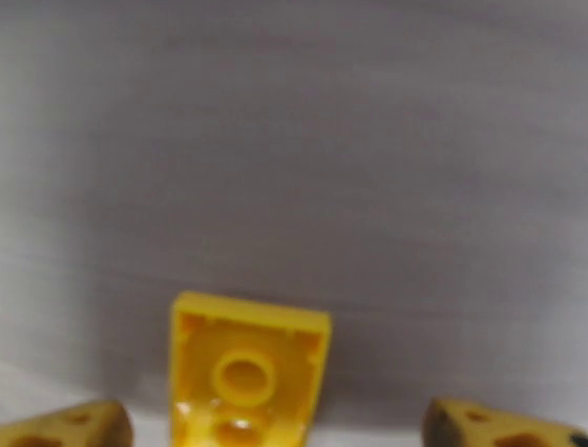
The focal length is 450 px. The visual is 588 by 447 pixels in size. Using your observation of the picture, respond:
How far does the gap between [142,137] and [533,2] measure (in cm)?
9.9

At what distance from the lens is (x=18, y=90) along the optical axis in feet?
0.299

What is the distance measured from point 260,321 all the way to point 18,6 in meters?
0.102

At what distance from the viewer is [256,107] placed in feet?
0.296

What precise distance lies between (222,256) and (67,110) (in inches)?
2.01

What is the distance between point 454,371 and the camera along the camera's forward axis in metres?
0.098

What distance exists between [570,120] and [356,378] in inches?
3.21

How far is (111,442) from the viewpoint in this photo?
0.078 m

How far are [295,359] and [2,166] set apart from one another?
0.088m

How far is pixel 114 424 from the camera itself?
0.264 ft

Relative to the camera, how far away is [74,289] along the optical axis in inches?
3.89

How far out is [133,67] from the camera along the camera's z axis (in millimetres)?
90

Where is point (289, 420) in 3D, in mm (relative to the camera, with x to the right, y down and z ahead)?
(-1, 44, 91)

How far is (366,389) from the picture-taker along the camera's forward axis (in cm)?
10.0

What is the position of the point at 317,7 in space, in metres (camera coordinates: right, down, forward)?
(0.005, -0.046, 0.086)

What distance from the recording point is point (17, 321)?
0.333 ft

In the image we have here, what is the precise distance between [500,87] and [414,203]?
0.034 metres

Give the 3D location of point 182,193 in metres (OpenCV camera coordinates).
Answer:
(-0.024, -0.006, 0.094)
